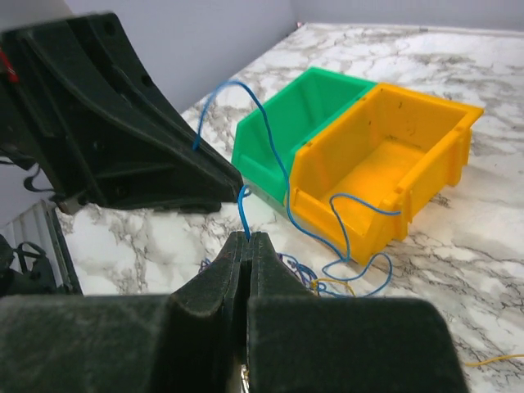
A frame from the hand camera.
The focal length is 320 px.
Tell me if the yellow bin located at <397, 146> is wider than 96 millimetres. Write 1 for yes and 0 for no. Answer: 1
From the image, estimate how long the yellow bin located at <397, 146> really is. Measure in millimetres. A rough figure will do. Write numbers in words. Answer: one hundred eighty-six millimetres
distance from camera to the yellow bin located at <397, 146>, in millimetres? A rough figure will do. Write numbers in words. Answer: four hundred six millimetres
